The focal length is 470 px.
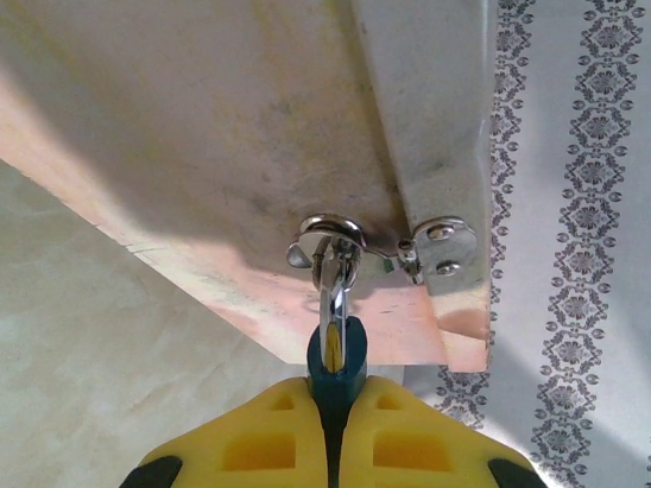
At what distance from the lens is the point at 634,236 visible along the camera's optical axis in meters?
0.585

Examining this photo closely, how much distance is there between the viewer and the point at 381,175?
7.3 cm

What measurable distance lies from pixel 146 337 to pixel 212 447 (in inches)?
4.68

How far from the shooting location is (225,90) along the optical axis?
0.207 feet

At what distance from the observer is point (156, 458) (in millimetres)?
64

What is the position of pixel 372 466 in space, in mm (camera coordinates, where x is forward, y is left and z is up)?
(63, -6, -30)

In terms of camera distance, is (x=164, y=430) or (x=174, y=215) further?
(x=164, y=430)

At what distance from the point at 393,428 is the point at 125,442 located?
13.7cm

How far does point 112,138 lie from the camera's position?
0.250ft

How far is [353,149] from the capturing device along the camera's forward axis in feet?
0.226

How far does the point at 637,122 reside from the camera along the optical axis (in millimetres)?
587

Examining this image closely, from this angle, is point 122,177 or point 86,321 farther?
point 86,321

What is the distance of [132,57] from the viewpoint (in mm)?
61

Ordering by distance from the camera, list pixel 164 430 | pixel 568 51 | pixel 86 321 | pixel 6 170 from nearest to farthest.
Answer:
1. pixel 6 170
2. pixel 86 321
3. pixel 164 430
4. pixel 568 51

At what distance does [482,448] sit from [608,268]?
0.630m

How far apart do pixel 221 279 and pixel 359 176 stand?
0.062 m

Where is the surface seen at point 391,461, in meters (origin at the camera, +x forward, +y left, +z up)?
(0.073, -0.010, -0.034)

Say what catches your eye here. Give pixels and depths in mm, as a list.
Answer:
- pink box [195,127]: 71 mm
- padlock [337,367]: 80 mm
